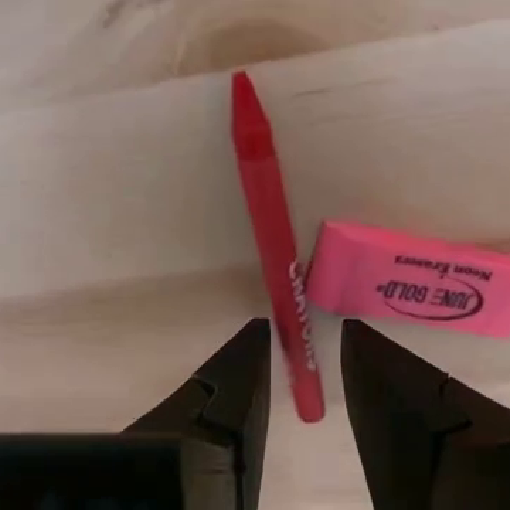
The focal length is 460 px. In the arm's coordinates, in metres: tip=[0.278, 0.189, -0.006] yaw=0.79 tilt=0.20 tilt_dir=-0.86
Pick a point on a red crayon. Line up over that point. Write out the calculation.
Red crayon: at (281, 276)
Going straight down, the gripper lands at: (311, 336)
Gap right in the image ≈ -0.008 m
Gap up in the image ≈ 0.018 m
Image right, in the arm's axes = (cos(yaw), sin(yaw)) = (cos(0.79), sin(0.79)) = (0.704, 0.710)
Image up, in the arm's axes = (-sin(yaw), cos(yaw)) = (-0.710, 0.704)
Move = gap right · image right + gap up · image up = -0.008 · (0.704, 0.710) + 0.018 · (-0.710, 0.704) = (-0.018, 0.007) m
Target = tip + move = (0.278, 0.189) + (-0.018, 0.007) = (0.260, 0.196) m
Length of the move = √((-0.018)² + 0.007²) = 0.019 m
Already lined up (within 0.02 m)? 0.019 < 0.02, so yes
